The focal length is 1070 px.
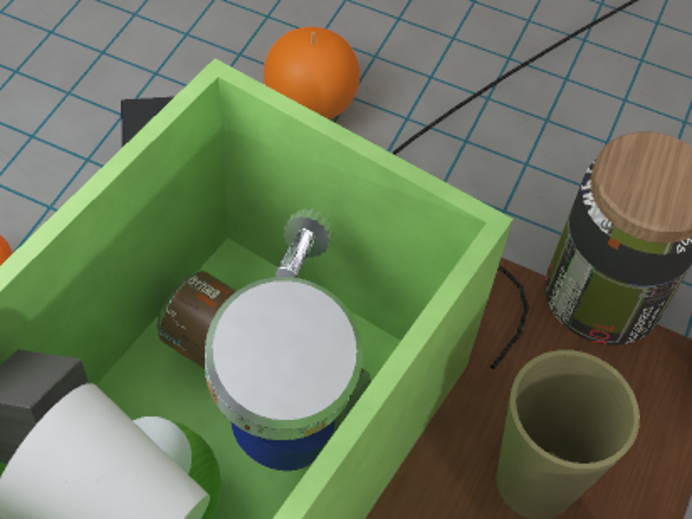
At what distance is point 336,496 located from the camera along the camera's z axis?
53.0 cm

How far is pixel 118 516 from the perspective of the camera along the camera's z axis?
0.477 metres

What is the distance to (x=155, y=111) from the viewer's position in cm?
76.1

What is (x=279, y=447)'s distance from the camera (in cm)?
59.1

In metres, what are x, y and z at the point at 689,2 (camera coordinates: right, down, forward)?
(0.297, -0.222, 0.923)

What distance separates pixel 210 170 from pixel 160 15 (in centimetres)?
26.0

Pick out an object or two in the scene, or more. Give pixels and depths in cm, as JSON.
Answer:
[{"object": "jar", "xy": [632, 237], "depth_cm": 63.3}, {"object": "cup", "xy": [568, 427], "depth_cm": 65.7}, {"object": "bolt", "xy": [304, 241], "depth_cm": 62.6}, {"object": "cube", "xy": [20, 398], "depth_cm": 52.9}]

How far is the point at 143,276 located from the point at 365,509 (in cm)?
19.7

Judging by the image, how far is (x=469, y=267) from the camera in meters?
0.557

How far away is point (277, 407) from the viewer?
1.847 ft

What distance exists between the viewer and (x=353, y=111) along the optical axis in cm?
83.5

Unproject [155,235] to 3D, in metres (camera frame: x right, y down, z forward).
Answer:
(-0.117, -0.014, 0.656)

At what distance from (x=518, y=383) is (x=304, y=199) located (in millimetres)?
174

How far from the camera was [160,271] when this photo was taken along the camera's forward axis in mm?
689
